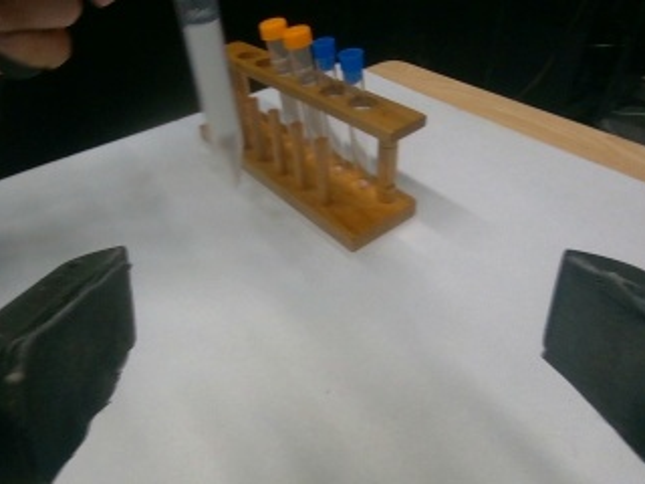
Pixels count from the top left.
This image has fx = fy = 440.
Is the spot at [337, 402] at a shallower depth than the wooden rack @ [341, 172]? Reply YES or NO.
YES

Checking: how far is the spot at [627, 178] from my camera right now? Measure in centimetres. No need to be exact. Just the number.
38

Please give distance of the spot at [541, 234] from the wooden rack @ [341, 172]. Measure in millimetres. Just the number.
160

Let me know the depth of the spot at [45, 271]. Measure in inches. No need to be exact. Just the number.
13

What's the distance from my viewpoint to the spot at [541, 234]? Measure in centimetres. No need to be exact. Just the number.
33

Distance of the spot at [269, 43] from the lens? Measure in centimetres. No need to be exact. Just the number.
35

